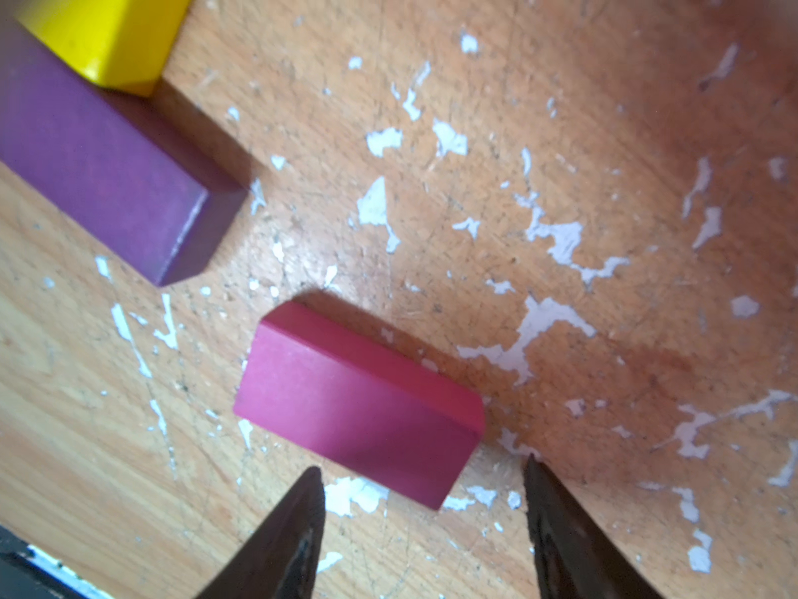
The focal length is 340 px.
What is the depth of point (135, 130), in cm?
7.3
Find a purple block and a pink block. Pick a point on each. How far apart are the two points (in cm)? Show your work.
Purple block: pixel (85, 142), depth: about 7.5 cm
Pink block: pixel (331, 392), depth: about 8.4 cm
Difference in the image plane: about 7.6 cm
Depth difference = 8.4 - 7.5 = 0.9 cm
Straight-line distance = sqrt(difference in the image plane^2 + depth difference^2) = sqrt(7.6^2 + 0.9^2) = 7.7 cm
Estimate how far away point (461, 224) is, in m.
0.087
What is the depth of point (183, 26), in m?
0.081
